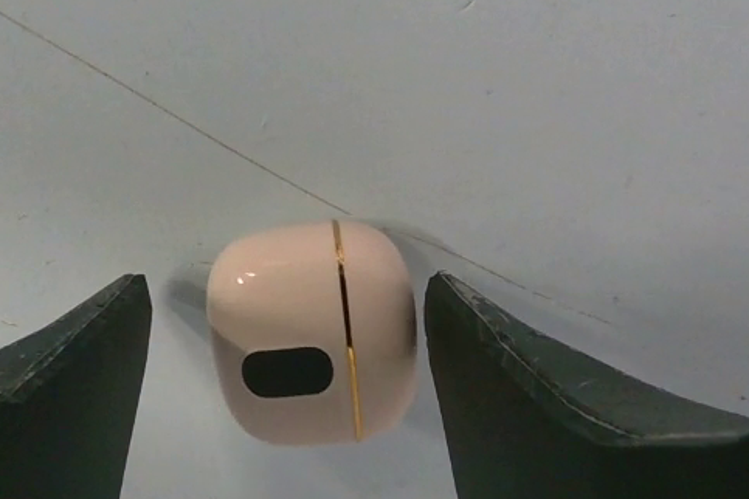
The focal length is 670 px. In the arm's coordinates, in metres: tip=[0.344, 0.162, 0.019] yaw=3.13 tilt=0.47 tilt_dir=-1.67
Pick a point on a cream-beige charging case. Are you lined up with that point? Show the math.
Cream-beige charging case: pixel (310, 332)
Spot straight below the gripper: (285, 285)
Error right in the image: about 0.004 m
Error up in the image: about -0.002 m
Image right, in the arm's axes = (cos(yaw), sin(yaw)) = (cos(3.13), sin(3.13)) = (-1.000, 0.012)
Image up, in the arm's axes = (-sin(yaw), cos(yaw)) = (-0.012, -1.000)
Move = error right * image right + error up * image up = 0.004 * (-1.000, 0.012) + (-0.002) * (-0.012, -1.000) = (-0.004, 0.002) m
Target = tip + move = (0.344, 0.162) + (-0.004, 0.002) = (0.340, 0.164) m
Length of the move = sqrt((-0.004)^2 + 0.002^2) = 0.004 m
Lined up (within 0.02 m)? 0.004 < 0.02, so yes
